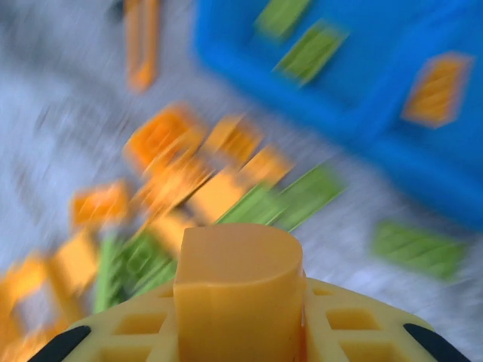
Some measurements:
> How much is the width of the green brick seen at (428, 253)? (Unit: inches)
1.3 inches.
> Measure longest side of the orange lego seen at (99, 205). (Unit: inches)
2.0 inches.
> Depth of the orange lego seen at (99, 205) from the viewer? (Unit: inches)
10.0 inches.
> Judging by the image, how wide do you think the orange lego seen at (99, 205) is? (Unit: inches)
1.3 inches.
